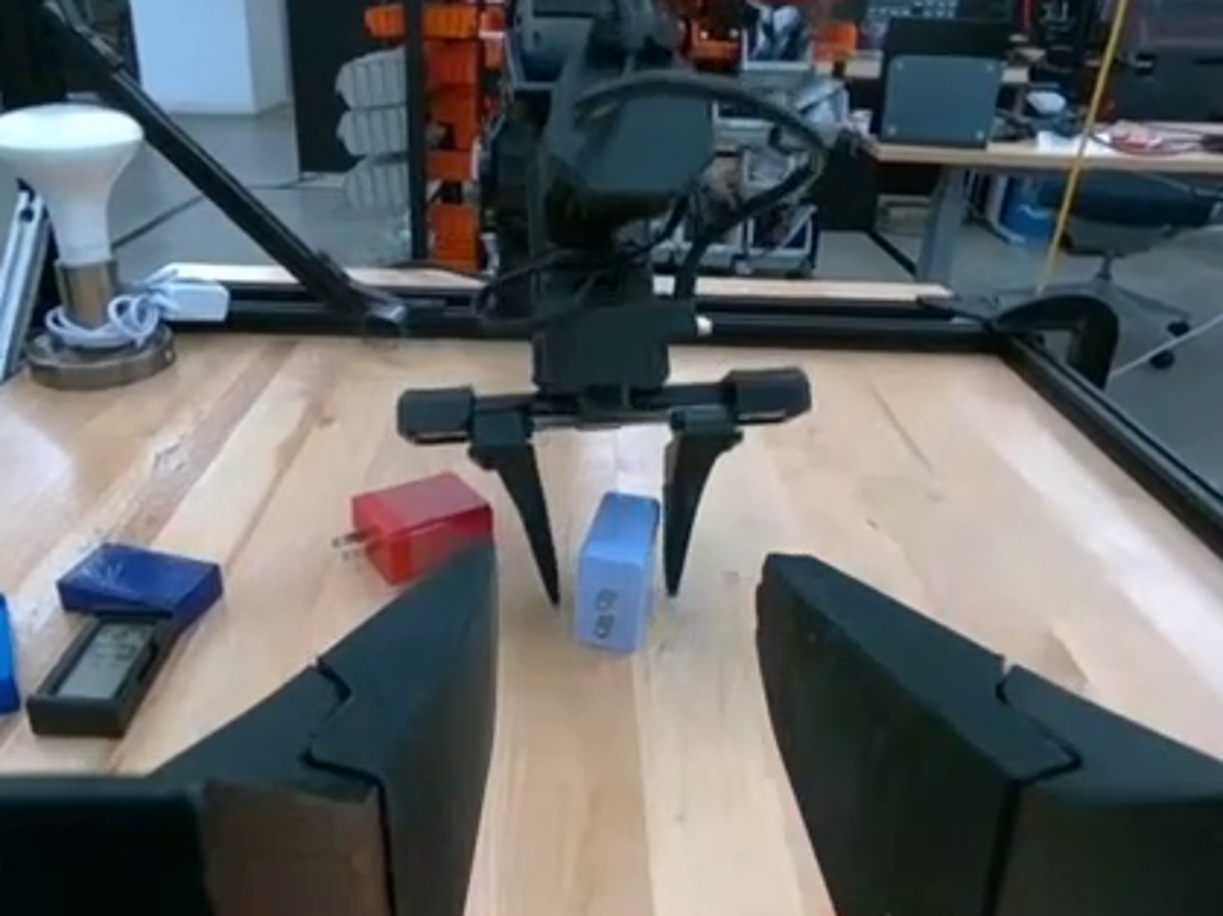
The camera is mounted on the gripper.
Query: will need to grip the pale blue block, how wide is it
Give it in millimetres. Answer in JSON.
Result: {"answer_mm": 30}
Query: Depth to the pale blue block, please. Give it in millimetres. Answer in JSON.
Result: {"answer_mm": 411}
